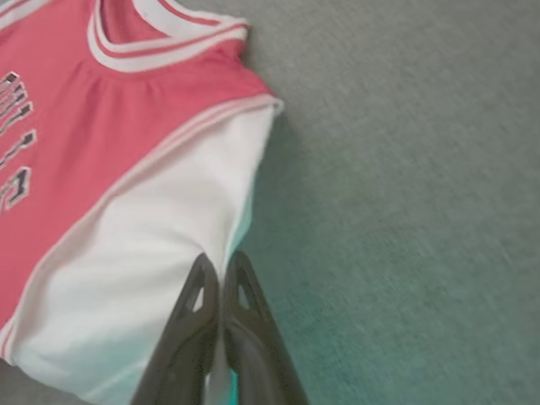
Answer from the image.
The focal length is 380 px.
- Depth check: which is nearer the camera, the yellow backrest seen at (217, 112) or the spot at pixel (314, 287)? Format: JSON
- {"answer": null}
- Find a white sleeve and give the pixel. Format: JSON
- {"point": [140, 263]}
